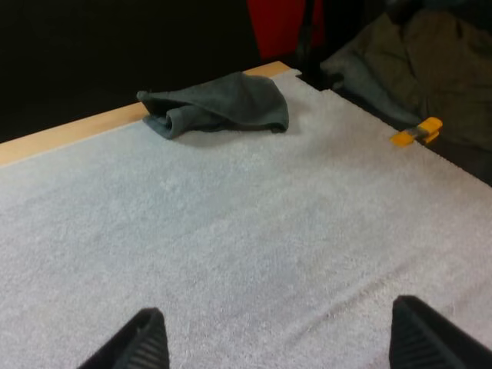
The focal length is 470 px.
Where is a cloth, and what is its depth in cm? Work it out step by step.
Location: (240, 101)
Edges: (148, 109), (284, 100)
Apparent size = sqrt((284 - 148)^2 + (109 - 100)^2) = 136 px
Actual size ≈ 19.2 cm
Distance from the camera = focal length * actual size / apparent size = 470 * 19.2 / 136 = 66.4 cm
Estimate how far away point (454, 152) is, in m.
0.705
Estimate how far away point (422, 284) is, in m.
0.477
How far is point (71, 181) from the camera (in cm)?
55.6
